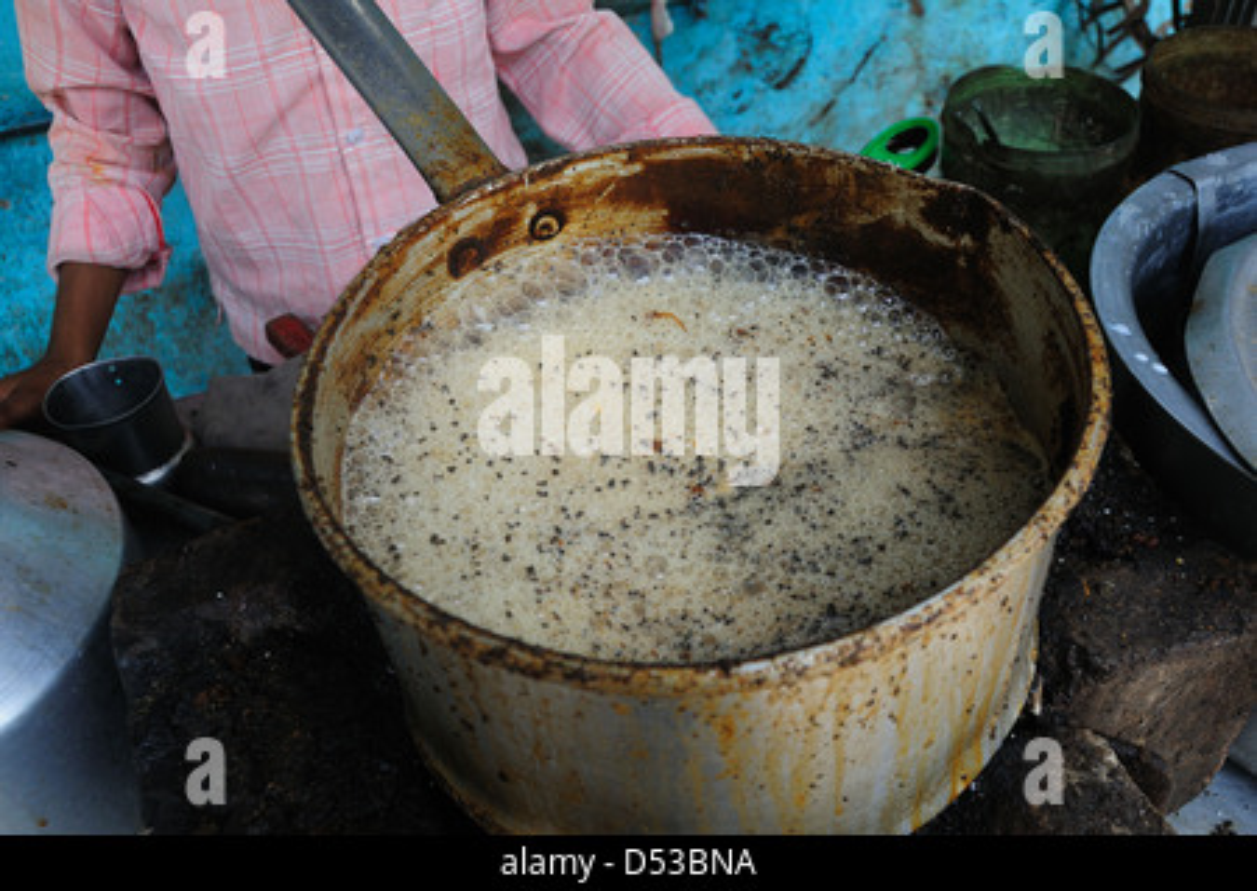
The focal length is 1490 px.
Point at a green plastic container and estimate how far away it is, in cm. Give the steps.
Pixel: (1046, 149)
Edges: (953, 87), (1118, 202)
Size in pixels = √((1118 − 953)² + (202 − 87)²) = 201 px
True size ≈ 13.6 cm
Distance from the camera = focal length × true size ÷ size in pixels = 1490 × 13.6 ÷ 201 = 100.8 cm
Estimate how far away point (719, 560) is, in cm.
53.2
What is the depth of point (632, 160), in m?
0.610
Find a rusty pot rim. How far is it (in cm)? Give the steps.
Pixel: (722, 668)
Edges: (303, 495), (1101, 451)
Size in pixels = √((1101 − 303)² + (495 − 451)²) = 799 px
True size ≈ 23.9 cm
Distance from the camera = focal length × true size ÷ size in pixels = 1490 × 23.9 ÷ 799 = 44.6 cm
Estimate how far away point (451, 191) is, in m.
0.587
